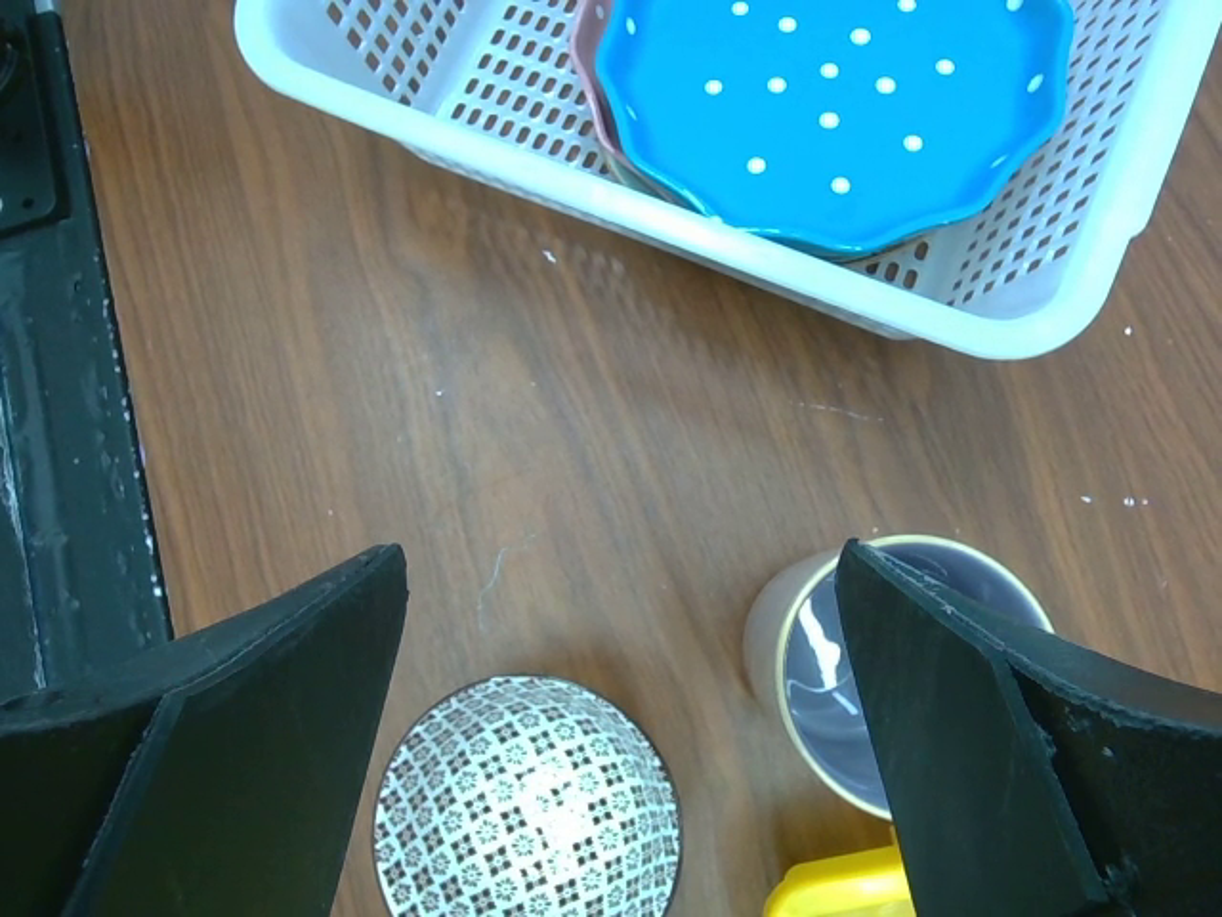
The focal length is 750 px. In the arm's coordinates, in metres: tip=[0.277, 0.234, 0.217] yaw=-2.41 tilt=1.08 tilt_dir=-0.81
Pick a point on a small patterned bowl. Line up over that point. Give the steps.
Small patterned bowl: at (527, 801)
Where the gripper would land: (645, 596)
Gap right in the image ≈ -0.038 m
Gap up in the image ≈ -0.071 m
Image right, in the arm's axes = (cos(yaw), sin(yaw)) = (cos(-2.41), sin(-2.41)) = (-0.744, -0.668)
Image up, in the arm's axes = (-sin(yaw), cos(yaw)) = (0.668, -0.744)
Move = gap right × image right + gap up × image up = -0.038 × (-0.744, -0.668) + (-0.071) × (0.668, -0.744) = (-0.019, 0.078) m
Target = tip + move = (0.277, 0.234) + (-0.019, 0.078) = (0.258, 0.312) m
Length of the move = √((-0.019)² + 0.078²) = 0.080 m
Lined up already (within 0.02 m)? 0.080 ≥ 0.02, so no
